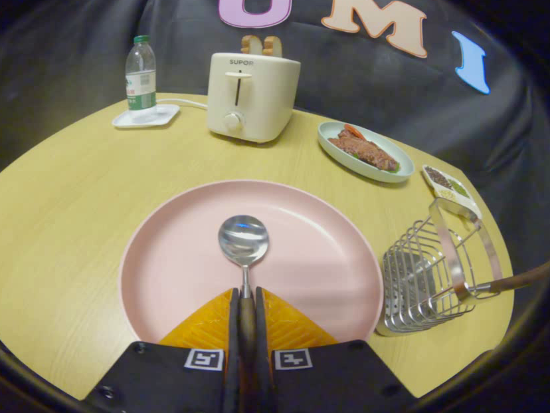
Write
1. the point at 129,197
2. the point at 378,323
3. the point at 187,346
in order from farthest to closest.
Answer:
the point at 129,197 > the point at 378,323 > the point at 187,346

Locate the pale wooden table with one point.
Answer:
(40, 224)

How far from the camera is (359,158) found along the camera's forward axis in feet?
1.076

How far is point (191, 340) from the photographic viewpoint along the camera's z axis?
3.00 inches

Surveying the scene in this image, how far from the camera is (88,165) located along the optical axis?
0.244 m

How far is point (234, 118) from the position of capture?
306mm

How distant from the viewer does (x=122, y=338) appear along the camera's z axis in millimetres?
106

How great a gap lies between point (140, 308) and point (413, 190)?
0.432 m

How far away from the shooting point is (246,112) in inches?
11.92

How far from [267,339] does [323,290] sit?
10.1 centimetres

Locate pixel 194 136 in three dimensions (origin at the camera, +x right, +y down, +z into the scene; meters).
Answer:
(-0.138, -0.142, 0.346)

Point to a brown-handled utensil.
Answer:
(511,281)

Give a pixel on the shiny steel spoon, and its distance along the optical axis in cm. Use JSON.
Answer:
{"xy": [244, 239], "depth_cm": 18.7}

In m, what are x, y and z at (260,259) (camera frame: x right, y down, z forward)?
(-0.012, 0.053, 0.187)

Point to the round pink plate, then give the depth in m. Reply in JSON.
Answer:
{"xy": [167, 271], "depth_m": 0.155}

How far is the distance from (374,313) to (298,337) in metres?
0.092

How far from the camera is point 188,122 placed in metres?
0.387

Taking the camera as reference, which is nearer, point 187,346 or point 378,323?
point 187,346

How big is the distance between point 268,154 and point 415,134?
1.789 feet

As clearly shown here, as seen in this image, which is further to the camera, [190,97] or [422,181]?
[190,97]

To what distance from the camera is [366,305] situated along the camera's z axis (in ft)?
0.502
